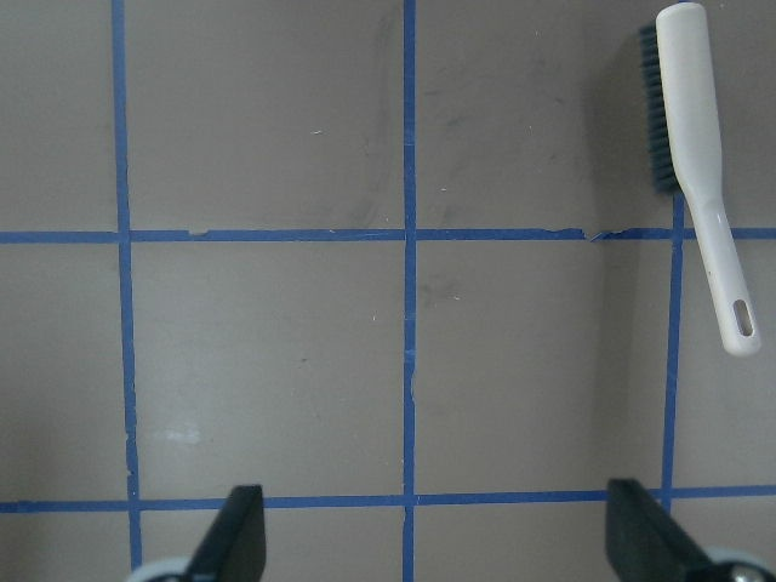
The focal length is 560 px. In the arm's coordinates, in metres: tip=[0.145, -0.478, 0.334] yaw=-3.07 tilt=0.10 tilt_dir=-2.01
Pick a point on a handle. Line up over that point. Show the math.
Handle: pixel (740, 327)
Where the gripper would land: (389, 352)
Gap right in the image ≈ 0.261 m
Gap up in the image ≈ 0.021 m
Image right, in the arm's axes = (cos(yaw), sin(yaw)) = (cos(-3.07), sin(-3.07)) = (-0.997, -0.072)
Image up, in the arm's axes = (-sin(yaw), cos(yaw)) = (0.072, -0.997)
Move = gap right × image right + gap up × image up = 0.261 × (-0.997, -0.072) + 0.021 × (0.072, -0.997) = (-0.259, -0.040) m
Target = tip + move = (0.145, -0.478) + (-0.259, -0.040) = (-0.114, -0.518) m
Length of the move = √((-0.259)² + (-0.040)²) = 0.262 m
Lined up before moving (within 0.02 m)? 0.262 ≥ 0.02, so no
